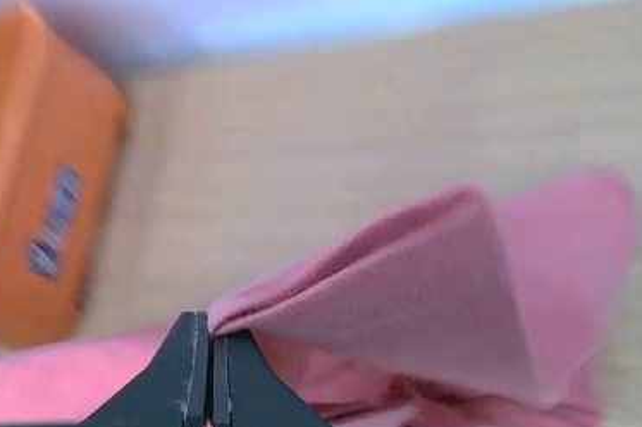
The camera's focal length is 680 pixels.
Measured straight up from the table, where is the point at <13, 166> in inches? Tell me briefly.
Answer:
Its height is 6.6 inches.
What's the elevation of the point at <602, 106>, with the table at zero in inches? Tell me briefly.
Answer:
It's 0.0 inches up.
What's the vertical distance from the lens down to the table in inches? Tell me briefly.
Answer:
The camera is at 21.5 inches.
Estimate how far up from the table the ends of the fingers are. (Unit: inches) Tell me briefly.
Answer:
The tips are 16.8 inches up.
